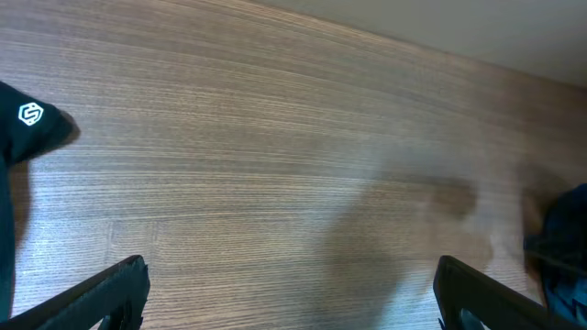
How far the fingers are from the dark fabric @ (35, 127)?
about 276 millimeters
